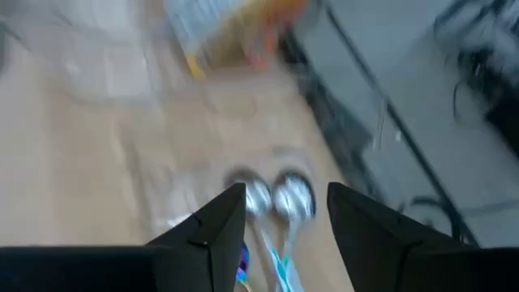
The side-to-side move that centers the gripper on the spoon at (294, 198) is 2.2 centimeters right.
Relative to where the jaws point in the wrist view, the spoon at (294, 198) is 7.9 centimeters down.
